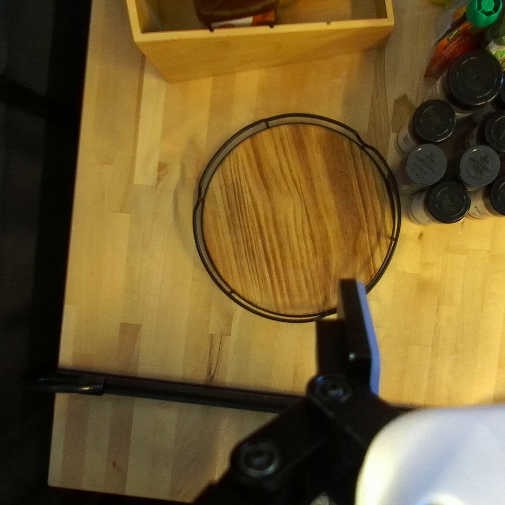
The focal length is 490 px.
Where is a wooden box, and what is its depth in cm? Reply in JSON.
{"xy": [325, 28], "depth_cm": 51.6}
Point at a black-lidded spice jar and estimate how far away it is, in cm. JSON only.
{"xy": [441, 202], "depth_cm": 49.9}
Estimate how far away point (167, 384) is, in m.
0.615
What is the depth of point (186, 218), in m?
0.614
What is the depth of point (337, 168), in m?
0.582
